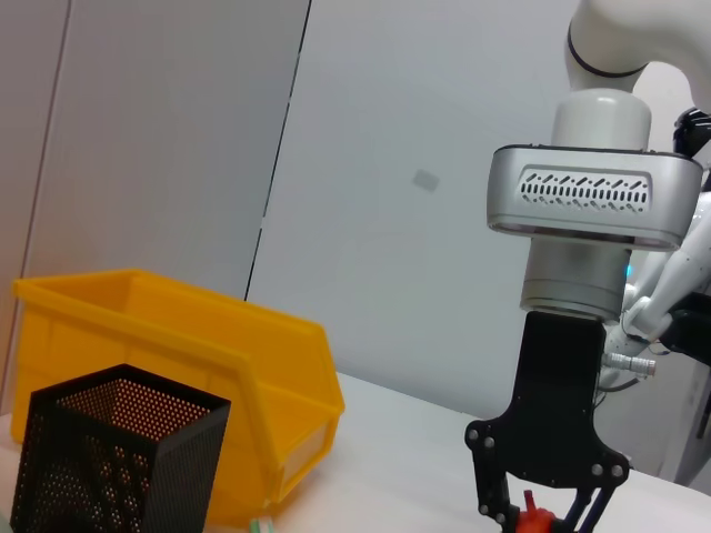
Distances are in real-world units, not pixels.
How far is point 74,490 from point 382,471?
1.080 ft

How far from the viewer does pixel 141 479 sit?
0.31 metres

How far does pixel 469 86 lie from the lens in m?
0.82

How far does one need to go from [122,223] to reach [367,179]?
34.0cm

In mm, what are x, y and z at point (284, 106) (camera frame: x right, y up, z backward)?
(-80, 208, -863)

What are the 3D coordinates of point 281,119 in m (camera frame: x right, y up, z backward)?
(-0.085, 0.192, -0.865)

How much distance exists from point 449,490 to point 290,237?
1.341 feet

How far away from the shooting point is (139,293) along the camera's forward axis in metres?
0.58

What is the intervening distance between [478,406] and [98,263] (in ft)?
1.59

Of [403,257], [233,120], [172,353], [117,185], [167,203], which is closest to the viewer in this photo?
[172,353]

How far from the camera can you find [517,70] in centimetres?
80.3

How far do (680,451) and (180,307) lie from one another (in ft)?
6.40

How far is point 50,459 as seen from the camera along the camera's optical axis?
0.32m

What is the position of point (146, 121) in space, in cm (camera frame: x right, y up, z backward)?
(-17.9, 13.2, -60.6)

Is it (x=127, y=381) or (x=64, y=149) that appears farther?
(x=64, y=149)

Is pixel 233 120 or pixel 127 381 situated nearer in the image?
pixel 127 381

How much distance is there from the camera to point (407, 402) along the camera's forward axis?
0.80 metres

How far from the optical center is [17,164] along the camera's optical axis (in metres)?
0.48

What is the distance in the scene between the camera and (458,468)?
0.65m

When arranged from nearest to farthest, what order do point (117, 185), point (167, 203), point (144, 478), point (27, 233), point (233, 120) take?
point (144, 478), point (27, 233), point (117, 185), point (167, 203), point (233, 120)

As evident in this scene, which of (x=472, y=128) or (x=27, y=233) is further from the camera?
(x=472, y=128)

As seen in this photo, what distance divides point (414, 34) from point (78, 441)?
66.3 cm

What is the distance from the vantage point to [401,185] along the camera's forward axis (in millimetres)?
845
